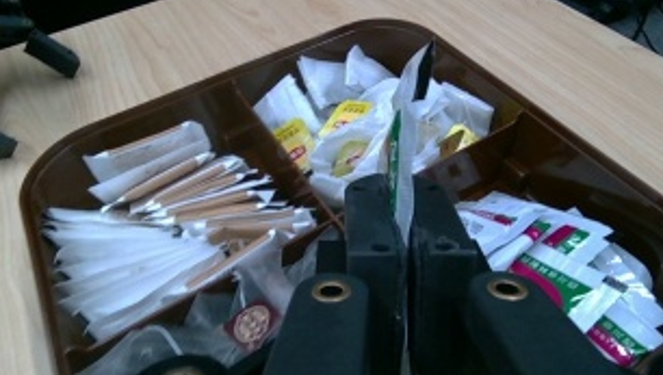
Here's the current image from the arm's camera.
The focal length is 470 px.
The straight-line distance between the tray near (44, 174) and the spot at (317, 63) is 0.171 m.
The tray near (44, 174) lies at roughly 0.250 m from the camera.
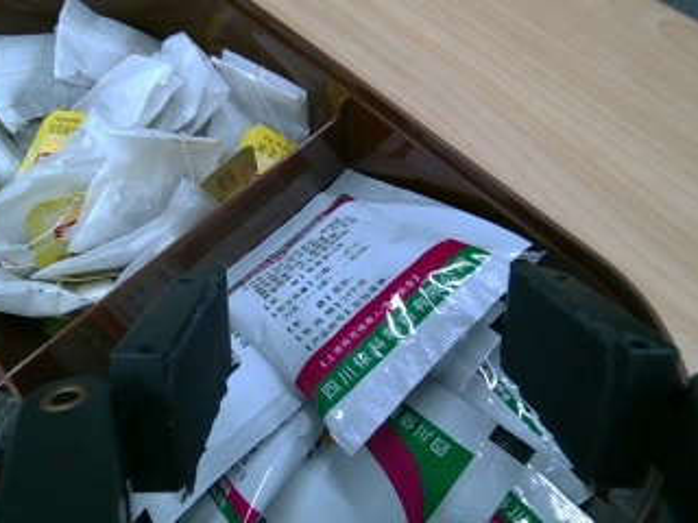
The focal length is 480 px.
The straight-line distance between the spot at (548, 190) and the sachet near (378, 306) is 0.120 m.
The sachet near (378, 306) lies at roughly 0.122 m from the camera.
